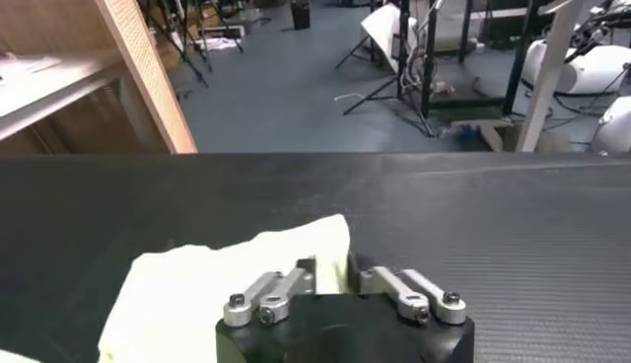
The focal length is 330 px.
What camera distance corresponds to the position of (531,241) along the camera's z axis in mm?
220

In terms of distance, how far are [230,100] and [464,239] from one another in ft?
9.007

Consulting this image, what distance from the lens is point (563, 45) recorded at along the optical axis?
1126mm

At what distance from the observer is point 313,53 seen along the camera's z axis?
3540 mm

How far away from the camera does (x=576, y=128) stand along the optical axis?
5.764 ft

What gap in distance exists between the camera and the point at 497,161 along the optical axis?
11.52 inches

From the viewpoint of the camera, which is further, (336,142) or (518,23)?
(518,23)

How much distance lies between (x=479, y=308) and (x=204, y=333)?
17.7cm

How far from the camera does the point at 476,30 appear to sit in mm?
3238

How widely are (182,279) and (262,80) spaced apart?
119.13 inches

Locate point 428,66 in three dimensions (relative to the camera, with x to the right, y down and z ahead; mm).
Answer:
(624, -676, 1817)

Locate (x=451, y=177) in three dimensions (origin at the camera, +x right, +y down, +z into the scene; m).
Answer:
(0.116, -0.009, 0.282)

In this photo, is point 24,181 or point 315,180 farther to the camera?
point 24,181

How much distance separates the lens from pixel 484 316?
0.600 ft

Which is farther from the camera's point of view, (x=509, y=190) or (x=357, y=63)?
(x=357, y=63)

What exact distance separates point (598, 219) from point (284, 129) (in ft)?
6.679

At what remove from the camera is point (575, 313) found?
0.178 metres

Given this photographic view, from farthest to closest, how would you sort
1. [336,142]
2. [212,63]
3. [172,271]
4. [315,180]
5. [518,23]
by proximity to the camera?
[212,63] → [518,23] → [336,142] → [315,180] → [172,271]

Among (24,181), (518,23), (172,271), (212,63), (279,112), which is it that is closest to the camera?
(172,271)

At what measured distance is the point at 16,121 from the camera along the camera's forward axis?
2.128ft

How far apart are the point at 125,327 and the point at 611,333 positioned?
0.976ft

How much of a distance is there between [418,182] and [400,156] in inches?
1.75

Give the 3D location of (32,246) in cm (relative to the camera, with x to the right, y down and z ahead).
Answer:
(-24.4, 5.0, 27.4)
